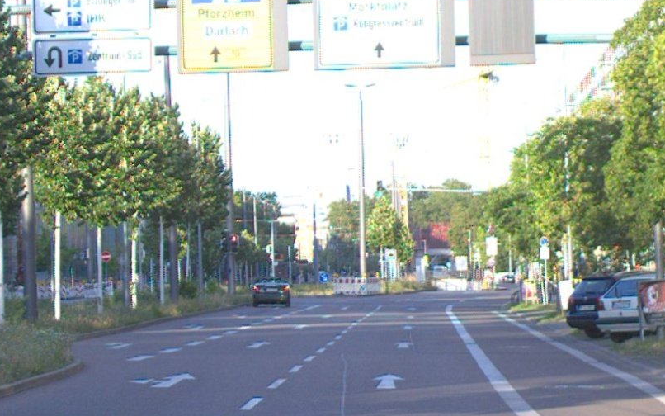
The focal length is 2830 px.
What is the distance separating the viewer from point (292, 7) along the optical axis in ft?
184

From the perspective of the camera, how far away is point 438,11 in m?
55.8

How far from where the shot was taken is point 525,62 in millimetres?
55775

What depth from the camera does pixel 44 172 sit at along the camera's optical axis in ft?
208

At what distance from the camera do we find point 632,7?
55.7m

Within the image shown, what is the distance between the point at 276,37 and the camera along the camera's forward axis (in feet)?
183

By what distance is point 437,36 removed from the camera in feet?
183

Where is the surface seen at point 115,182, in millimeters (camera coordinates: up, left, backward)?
(667, 5649, -73449)

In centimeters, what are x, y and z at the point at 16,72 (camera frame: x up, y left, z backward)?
(211, 495, -4421)

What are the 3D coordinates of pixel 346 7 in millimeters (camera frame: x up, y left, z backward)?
(3927, -268, -55906)

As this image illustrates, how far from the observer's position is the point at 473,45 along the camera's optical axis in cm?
5577

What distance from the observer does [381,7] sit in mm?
55878
